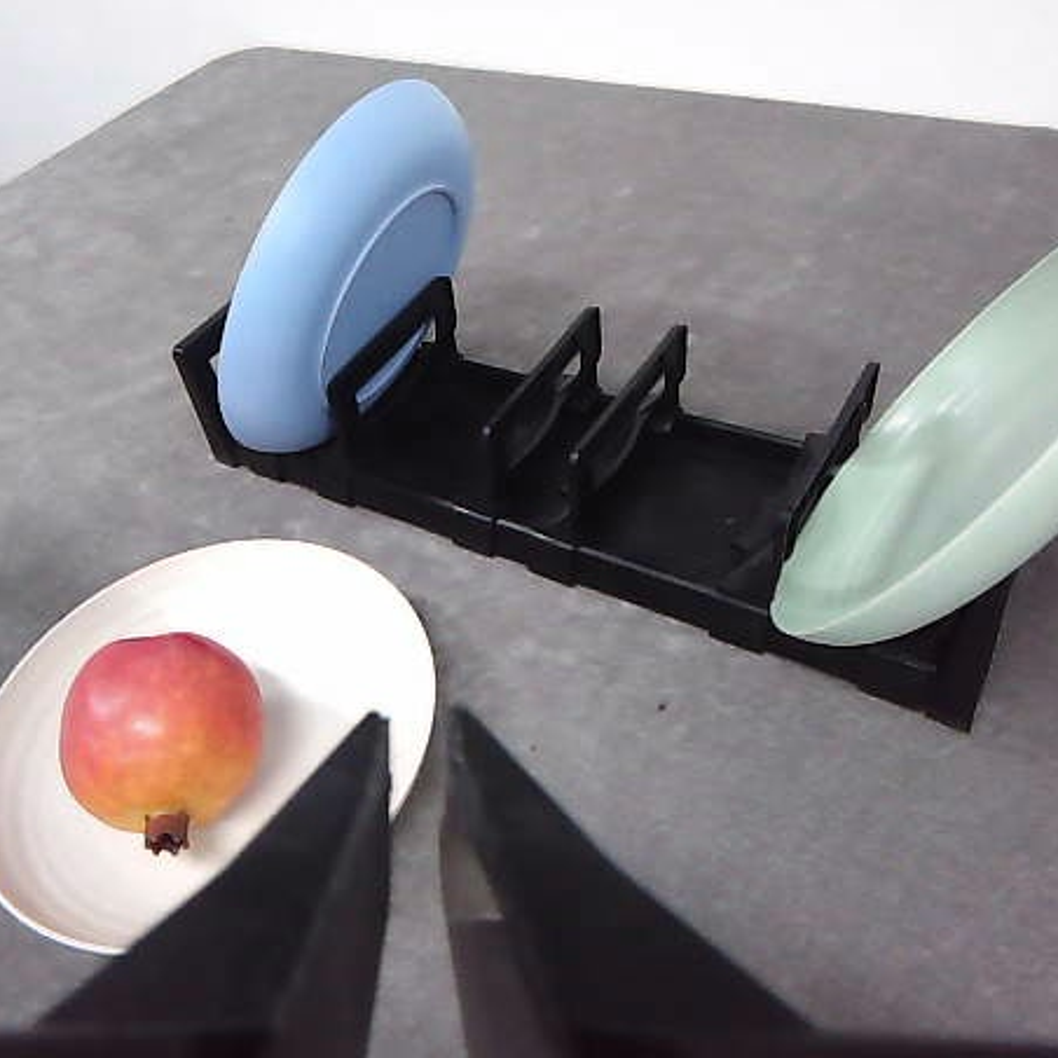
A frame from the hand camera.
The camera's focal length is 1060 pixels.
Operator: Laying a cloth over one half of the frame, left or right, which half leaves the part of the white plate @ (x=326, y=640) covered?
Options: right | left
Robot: left
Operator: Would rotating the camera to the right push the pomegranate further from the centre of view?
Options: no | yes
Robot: yes
